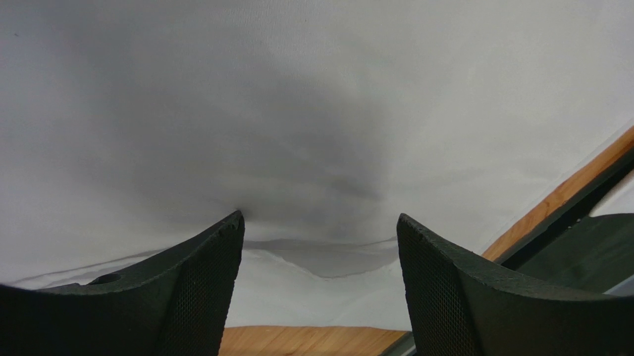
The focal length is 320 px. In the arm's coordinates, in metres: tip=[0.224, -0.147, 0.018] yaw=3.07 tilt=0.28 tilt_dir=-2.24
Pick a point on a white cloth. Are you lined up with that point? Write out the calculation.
White cloth: pixel (329, 114)
Going straight down, the gripper lands at: (316, 204)
Gap right in the image ≈ 0.006 m
Gap up in the image ≈ 0.049 m
Image right, in the arm's axes = (cos(yaw), sin(yaw)) = (cos(3.07), sin(3.07)) = (-0.997, 0.072)
Image up, in the arm's axes = (-sin(yaw), cos(yaw)) = (-0.072, -0.997)
Move = gap right × image right + gap up × image up = 0.006 × (-0.997, 0.072) + 0.049 × (-0.072, -0.997) = (-0.010, -0.048) m
Target = tip + move = (0.224, -0.147) + (-0.010, -0.048) = (0.214, -0.195) m
Distance to move = √((-0.010)² + (-0.048)²) = 0.049 m
Lined up (within 0.02 m)? 0.049 ≥ 0.02, so no
